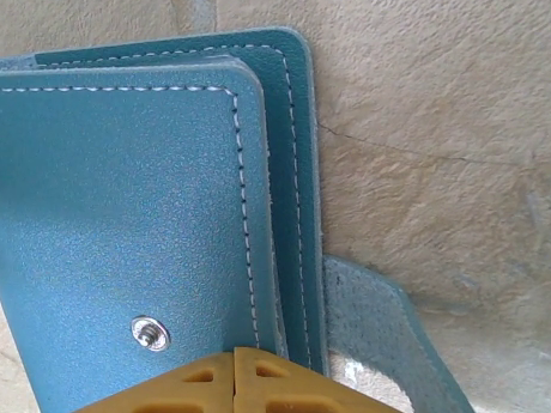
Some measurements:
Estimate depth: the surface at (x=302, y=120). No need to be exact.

3 inches

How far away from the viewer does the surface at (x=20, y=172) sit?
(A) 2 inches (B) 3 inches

B

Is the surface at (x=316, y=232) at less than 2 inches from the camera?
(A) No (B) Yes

A

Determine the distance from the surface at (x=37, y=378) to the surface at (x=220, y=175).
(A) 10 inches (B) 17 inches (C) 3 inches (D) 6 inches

C

